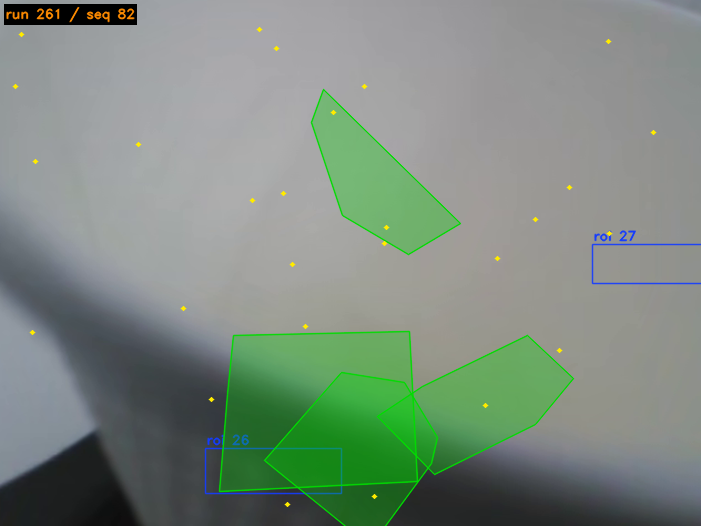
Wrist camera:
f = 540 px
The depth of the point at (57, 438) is 20 cm.
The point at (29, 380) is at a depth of 22 cm.
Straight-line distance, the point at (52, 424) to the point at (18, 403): 2 cm.
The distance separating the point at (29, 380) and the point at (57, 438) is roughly 3 cm.
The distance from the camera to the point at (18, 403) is 21 cm.
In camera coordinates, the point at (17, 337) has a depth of 24 cm.
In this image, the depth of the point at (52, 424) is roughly 21 cm.
